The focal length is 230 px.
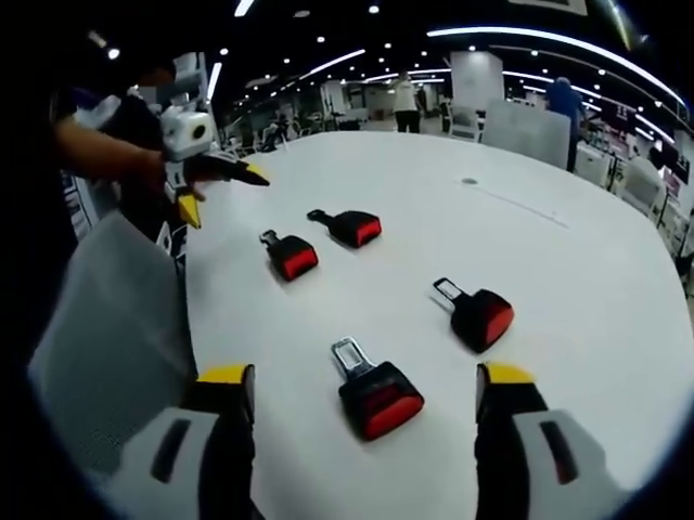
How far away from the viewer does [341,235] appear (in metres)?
0.318

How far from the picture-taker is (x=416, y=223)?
339 millimetres

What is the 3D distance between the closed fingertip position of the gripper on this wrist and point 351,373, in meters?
0.051

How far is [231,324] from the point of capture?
0.229 meters

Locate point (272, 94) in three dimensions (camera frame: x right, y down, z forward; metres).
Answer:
(-2.312, -4.798, 4.784)

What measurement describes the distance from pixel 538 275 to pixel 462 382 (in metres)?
0.178

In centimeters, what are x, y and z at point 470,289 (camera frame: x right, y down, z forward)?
(12.4, 2.6, 22.3)

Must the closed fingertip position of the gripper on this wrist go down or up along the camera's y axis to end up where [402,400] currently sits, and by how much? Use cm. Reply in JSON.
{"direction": "down", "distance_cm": 2.6}

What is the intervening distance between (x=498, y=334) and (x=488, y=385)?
10.1cm

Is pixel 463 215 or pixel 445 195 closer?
pixel 463 215

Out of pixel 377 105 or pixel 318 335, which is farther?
pixel 377 105

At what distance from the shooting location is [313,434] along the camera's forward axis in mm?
134

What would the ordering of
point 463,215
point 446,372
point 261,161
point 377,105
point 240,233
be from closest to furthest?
point 446,372 → point 463,215 → point 240,233 → point 261,161 → point 377,105

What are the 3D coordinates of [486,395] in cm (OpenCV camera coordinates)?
(5.7, 5.7, 7.6)

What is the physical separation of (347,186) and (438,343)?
0.419m

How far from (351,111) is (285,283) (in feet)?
20.852

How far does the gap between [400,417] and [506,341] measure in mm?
121

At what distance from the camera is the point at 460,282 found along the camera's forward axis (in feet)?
0.769

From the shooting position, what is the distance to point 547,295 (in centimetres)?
19.3

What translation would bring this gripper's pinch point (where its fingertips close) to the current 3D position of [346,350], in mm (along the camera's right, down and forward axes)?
(-12, 13, 67)

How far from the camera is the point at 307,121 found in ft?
15.874

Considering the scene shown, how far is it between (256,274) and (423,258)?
222 millimetres

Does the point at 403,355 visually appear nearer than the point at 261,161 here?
Yes

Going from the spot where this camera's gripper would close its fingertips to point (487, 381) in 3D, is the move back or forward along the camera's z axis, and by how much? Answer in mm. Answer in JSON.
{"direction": "back", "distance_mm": 44}

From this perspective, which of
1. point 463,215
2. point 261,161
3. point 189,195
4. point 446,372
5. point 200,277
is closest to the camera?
point 446,372

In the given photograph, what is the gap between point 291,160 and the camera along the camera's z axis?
0.884 meters

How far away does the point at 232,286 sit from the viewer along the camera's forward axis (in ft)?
0.921
